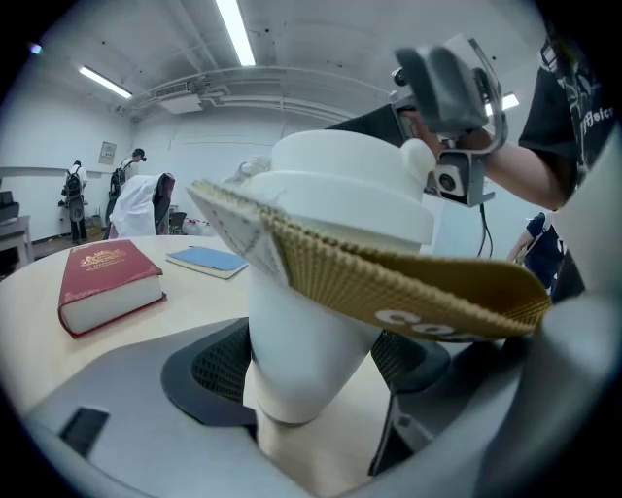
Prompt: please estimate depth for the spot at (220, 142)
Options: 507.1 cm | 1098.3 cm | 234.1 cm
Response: 234.1 cm

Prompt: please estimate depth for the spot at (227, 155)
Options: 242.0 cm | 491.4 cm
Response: 242.0 cm

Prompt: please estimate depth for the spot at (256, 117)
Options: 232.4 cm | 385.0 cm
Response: 232.4 cm

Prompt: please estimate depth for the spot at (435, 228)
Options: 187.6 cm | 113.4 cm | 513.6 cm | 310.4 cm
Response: 310.4 cm

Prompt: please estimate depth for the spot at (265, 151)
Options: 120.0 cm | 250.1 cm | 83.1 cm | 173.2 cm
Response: 250.1 cm

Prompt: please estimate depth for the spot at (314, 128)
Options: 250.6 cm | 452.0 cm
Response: 250.6 cm

